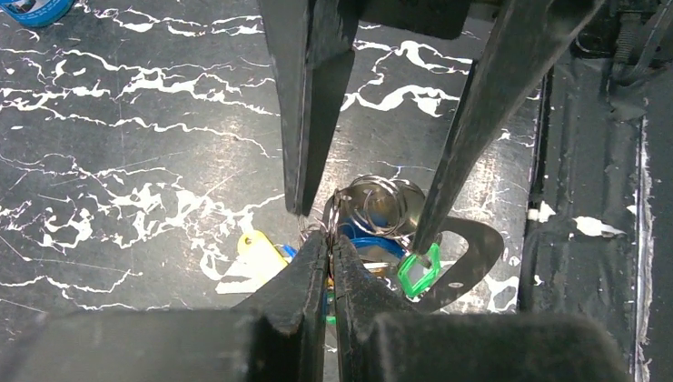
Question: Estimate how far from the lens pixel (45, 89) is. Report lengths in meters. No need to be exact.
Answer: About 0.34 m from the camera.

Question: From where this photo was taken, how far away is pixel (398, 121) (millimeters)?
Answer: Close to 296 mm.

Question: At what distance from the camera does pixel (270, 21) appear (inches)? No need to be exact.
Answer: Looks like 4 in.

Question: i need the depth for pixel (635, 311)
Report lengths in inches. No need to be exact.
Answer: About 10 in.

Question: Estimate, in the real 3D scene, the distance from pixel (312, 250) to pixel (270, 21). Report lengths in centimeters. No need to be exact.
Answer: approx 6 cm

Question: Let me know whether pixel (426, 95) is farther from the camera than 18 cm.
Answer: yep

